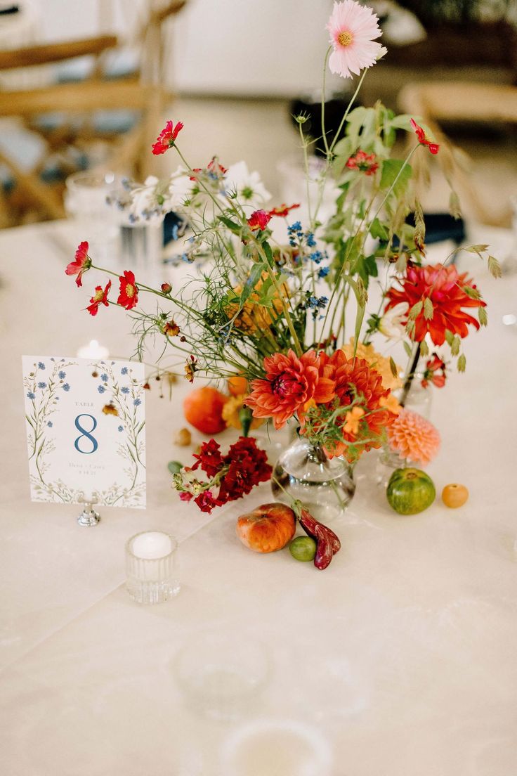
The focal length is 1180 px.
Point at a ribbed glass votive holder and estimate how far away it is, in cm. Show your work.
Location: (152, 567)
Edge pixels: (151, 531), (152, 603)
Span in pixels = √((152 − 151)² + (603 − 531)²) = 72 px
Physical span ≈ 7.5 cm
Distance from the camera = focal length × physical span ÷ span in pixels = 1180 × 7.5 ÷ 72 = 122.9 cm
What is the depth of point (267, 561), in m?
1.286
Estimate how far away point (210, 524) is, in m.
1.344
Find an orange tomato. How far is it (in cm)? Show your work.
Location: (267, 528)
Edge pixels: (238, 536), (295, 519)
Span in pixels = √((295 − 238)² + (536 − 519)²) = 59 px
Physical span ≈ 6.6 cm
Distance from the camera = focal length × physical span ÷ span in pixels = 1180 × 6.6 ÷ 59 = 132.0 cm
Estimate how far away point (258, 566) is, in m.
1.280
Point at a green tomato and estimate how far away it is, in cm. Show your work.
Location: (410, 491)
Edge pixels: (386, 491), (435, 491)
Span in pixels = 435 − 386 = 49 px
Physical span ≈ 5.7 cm
Distance from the camera = focal length × physical span ÷ span in pixels = 1180 × 5.7 ÷ 49 = 137.3 cm
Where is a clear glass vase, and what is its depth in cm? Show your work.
Location: (313, 479)
Edge pixels: (279, 457), (349, 502)
Span in pixels = √((349 − 279)² + (502 − 457)²) = 83 px
Physical span ≈ 9.3 cm
Distance from the camera = focal length × physical span ÷ span in pixels = 1180 × 9.3 ÷ 83 = 132.2 cm
